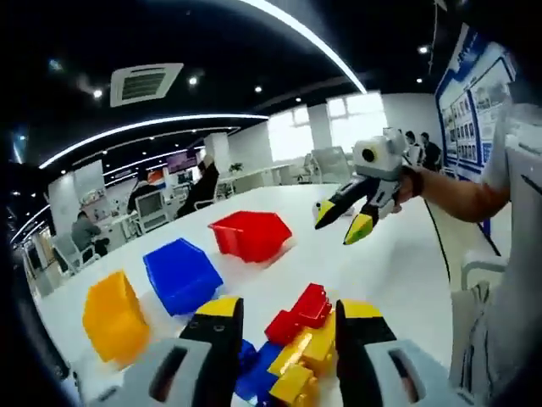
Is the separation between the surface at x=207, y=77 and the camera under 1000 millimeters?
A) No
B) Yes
A
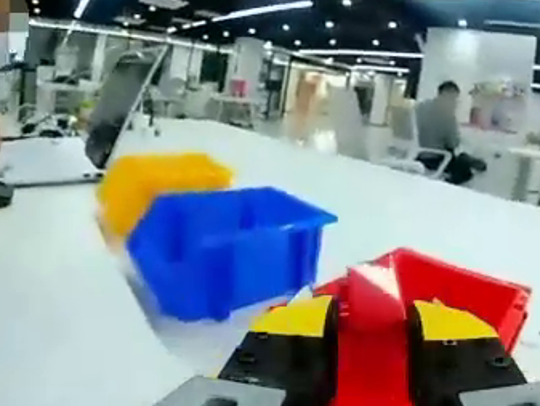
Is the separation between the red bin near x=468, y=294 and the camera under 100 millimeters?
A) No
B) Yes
A
